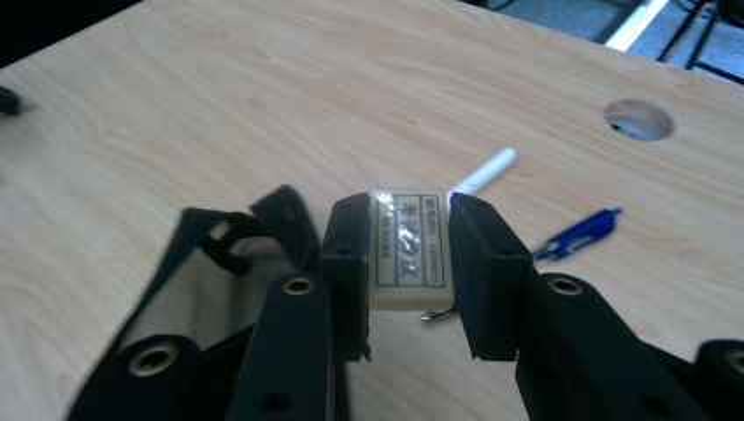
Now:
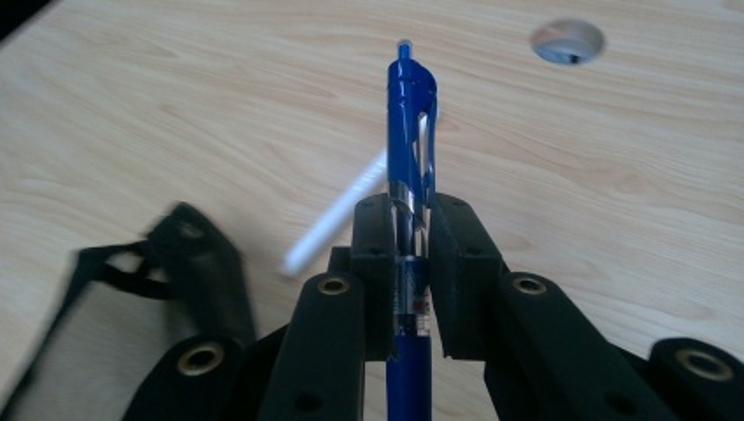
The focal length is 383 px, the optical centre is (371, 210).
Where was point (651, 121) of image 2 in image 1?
[714, 206]
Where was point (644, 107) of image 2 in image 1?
[708, 192]
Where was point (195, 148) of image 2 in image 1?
[279, 142]
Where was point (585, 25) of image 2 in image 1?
[656, 109]
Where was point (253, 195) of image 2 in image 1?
[330, 196]
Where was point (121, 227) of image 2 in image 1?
[199, 198]
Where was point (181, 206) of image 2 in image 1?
[284, 187]
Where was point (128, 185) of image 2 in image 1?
[211, 162]
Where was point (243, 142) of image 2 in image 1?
[325, 147]
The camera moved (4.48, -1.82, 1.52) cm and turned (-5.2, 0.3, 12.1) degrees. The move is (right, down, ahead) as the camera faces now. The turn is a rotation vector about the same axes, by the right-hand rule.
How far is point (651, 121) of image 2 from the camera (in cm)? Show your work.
In image 1: (714, 206)
Lens distortion: small
Corrected for the turn = (714, 206) rotated by (5.2, -0.3, -12.1) degrees = (703, 99)
Parallax in x = 703 - 651 = 52 px
Pixels from centre = 703 - 371 = 332 px
Depth = (focal length · move right - pixels from centre · move ahead) / parallax = (383 · 4.48 - 332 · 1.52) / 52 = (1715.84 - 504.64) / 52 = 1211.2 / 52 = 23.3 cm
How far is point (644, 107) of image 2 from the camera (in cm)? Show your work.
In image 1: (708, 192)
Lens distortion: small
Corrected for the turn = (708, 192) rotated by (5.2, -0.3, -12.1) degrees = (695, 86)
Parallax in x = 695 - 644 = 51 px
Pixels from centre = 695 - 371 = 324 px
Depth = (focal length · move right - pixels from centre · move ahead) / parallax = (383 · 4.48 - 324 · 1.52) / 51 = (1715.84 - 492.48) / 51 = 1223.36 / 51 = 24.0 cm
